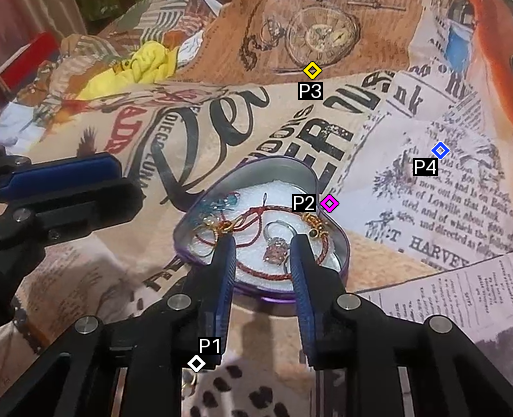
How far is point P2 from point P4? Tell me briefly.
Straight-line distance, point P2 to point P4: 11.0 centimeters.
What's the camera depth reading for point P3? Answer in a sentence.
Relative to the camera, point P3 sits at a depth of 42.0 centimeters.
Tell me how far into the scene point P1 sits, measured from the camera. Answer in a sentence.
By my estimate, point P1 is 7.2 centimeters from the camera.
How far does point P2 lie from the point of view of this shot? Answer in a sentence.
The z-distance from the camera to point P2 is 22.1 centimeters.
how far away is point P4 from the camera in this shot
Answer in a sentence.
Point P4 appears at a camera distance of 22.0 centimeters.
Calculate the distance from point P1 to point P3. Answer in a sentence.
Taking depth into account, point P1 and point P3 are 43.9 centimeters apart.
